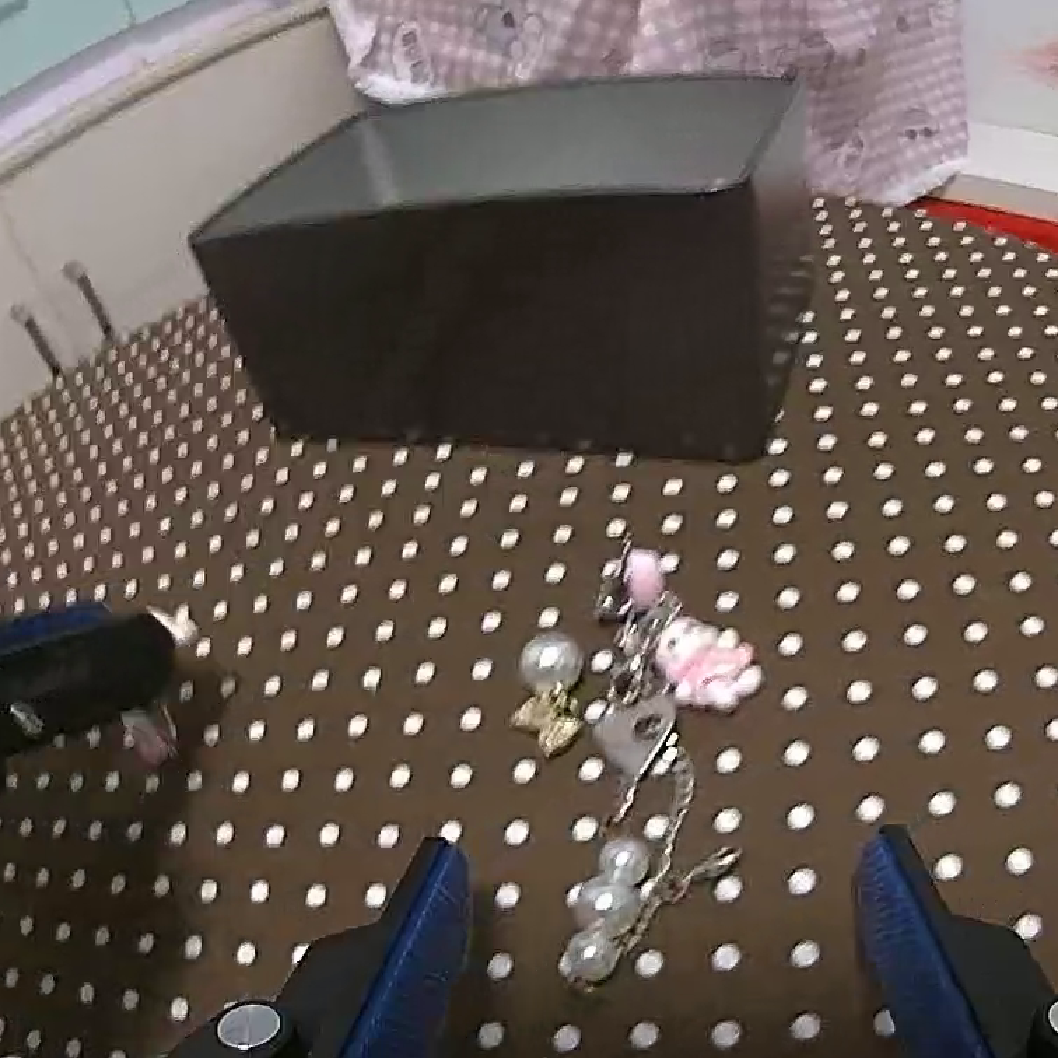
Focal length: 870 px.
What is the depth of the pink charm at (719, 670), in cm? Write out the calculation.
Actual span ≈ 2.0 cm
Opposite edges: (656, 650), (760, 683)
Span in pixels = √((760 - 656)² + (683 - 650)²) = 109 px
Distance from the camera = focal length · actual span / span in pixels = 870 · 2.0 / 109 = 16.0 cm
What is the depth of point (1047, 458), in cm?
18.8
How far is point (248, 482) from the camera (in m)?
0.223
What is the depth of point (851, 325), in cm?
23.0
